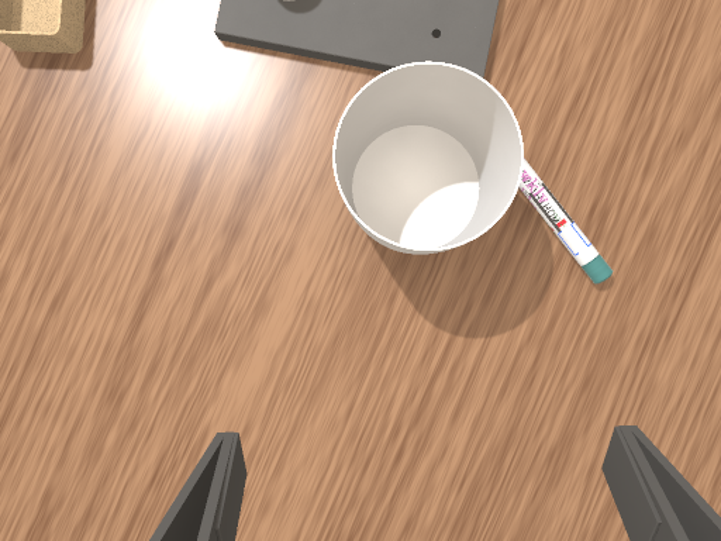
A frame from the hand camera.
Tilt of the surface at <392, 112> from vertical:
4 deg
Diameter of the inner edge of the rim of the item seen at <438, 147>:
3.5 inches
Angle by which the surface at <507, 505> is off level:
0 deg
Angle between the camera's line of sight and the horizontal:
87 deg
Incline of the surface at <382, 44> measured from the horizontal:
0 deg
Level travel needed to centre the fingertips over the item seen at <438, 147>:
3.7 inches
